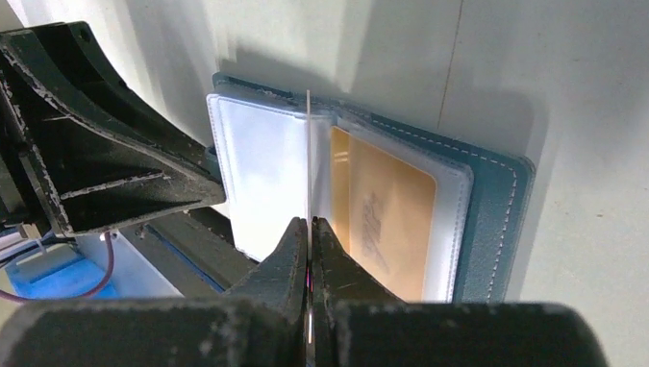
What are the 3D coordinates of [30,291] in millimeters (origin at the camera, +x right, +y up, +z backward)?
(-466, -171, -636)

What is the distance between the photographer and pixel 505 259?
138mm

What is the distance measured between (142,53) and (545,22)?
0.241m

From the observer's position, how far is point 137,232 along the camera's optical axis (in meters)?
0.417

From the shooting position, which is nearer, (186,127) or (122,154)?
(122,154)

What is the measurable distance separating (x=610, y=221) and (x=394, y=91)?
0.074 meters

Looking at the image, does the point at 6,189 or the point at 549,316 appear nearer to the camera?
the point at 549,316

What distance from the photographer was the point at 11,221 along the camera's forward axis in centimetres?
19.8

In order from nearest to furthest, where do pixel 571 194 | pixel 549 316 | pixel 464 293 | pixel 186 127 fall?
pixel 549 316 → pixel 571 194 → pixel 464 293 → pixel 186 127

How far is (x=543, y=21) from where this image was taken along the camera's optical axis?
10.4 cm

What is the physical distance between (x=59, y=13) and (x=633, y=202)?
420 mm

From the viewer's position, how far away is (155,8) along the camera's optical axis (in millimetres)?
232

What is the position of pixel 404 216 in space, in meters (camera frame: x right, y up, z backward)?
(0.028, -0.012, -0.149)

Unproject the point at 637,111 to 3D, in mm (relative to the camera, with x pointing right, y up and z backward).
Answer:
(74, 17, -99)

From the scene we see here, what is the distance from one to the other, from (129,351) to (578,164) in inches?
4.61

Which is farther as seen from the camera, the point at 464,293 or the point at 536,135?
the point at 464,293

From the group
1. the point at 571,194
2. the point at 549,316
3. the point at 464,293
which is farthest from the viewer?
the point at 464,293

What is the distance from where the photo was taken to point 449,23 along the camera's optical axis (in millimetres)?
121

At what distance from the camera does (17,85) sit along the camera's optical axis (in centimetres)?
17.7

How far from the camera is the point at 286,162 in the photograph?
0.180 metres

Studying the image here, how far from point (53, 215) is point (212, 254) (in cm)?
12.7

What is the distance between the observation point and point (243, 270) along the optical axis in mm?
287

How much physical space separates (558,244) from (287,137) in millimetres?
104
